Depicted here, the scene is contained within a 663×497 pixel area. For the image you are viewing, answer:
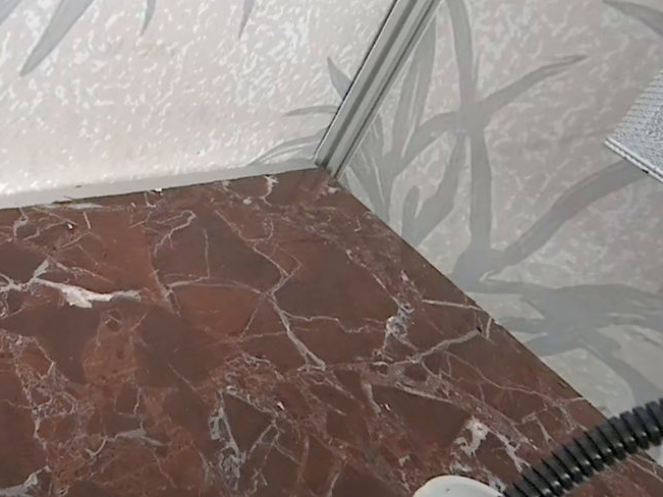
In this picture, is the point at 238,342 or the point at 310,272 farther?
the point at 310,272

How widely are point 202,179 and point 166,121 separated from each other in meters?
0.07

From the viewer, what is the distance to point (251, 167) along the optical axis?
0.83 metres

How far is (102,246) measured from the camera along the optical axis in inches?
20.88

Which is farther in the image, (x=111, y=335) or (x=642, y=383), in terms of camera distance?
(x=642, y=383)

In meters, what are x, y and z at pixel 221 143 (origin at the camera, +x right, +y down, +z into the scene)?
(-0.125, -0.108, 0.760)

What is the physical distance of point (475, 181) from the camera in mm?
855

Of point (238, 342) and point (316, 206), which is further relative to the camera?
point (316, 206)

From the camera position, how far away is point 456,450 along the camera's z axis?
57.2cm

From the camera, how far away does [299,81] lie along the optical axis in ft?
2.63

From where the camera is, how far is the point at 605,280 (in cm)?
79.9

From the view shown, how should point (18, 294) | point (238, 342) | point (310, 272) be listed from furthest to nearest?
point (310, 272) > point (238, 342) > point (18, 294)

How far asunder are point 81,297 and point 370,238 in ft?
1.24

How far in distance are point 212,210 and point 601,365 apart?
43.9cm

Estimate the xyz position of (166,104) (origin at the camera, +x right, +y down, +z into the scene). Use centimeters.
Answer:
(-16.0, -12.9, 64.6)

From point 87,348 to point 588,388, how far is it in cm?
57.2

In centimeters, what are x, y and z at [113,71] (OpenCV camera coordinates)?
(-18.8, -14.3, 57.2)

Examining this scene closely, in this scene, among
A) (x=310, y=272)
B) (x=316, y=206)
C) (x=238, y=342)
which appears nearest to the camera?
(x=238, y=342)

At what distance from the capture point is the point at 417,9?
842 millimetres

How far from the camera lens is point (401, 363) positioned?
2.055 feet

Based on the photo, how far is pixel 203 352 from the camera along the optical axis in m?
0.50

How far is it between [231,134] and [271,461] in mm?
405

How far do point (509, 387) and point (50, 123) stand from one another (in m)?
0.47
